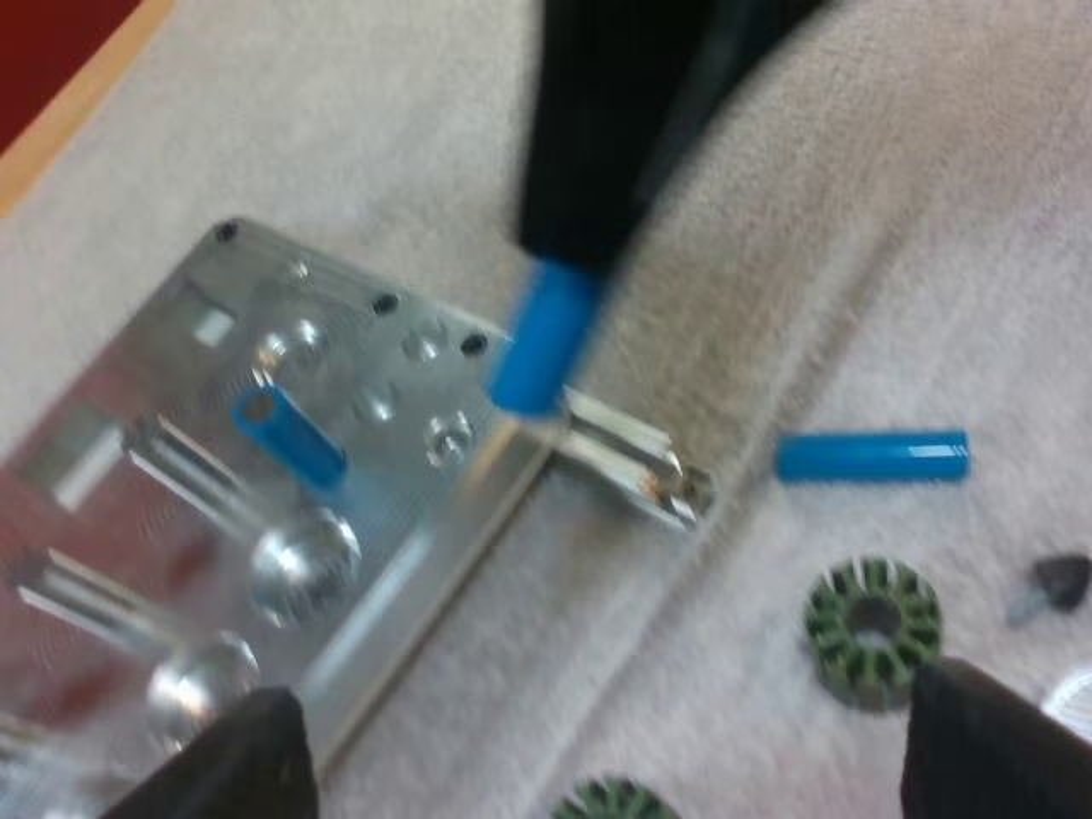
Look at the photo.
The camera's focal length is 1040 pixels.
closest between the green-and-black toothed wheel at (871, 613) and the blue cylinder at (831, 456): the green-and-black toothed wheel
the blue cylinder at (831, 456) actual length: 6 centimeters
